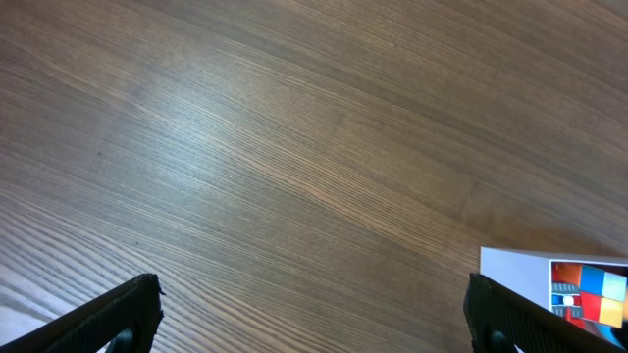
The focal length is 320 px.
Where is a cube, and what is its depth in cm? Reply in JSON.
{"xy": [592, 280], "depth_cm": 29.1}
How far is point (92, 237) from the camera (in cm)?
30.5
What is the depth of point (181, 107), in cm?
32.9
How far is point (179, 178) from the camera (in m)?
0.320
